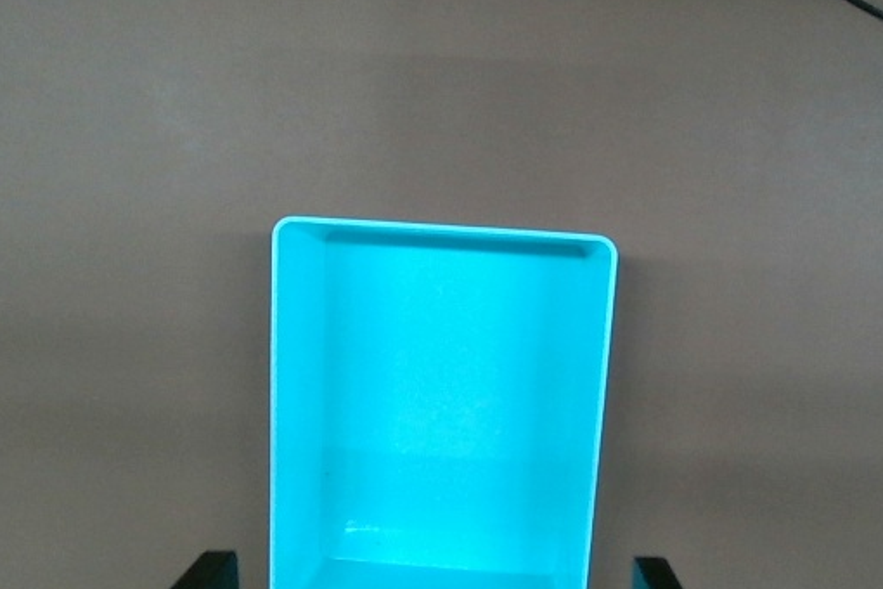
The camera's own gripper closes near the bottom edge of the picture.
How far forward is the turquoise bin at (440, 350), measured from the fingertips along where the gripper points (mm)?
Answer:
approximately 410 mm
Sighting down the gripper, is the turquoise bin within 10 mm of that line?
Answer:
nope
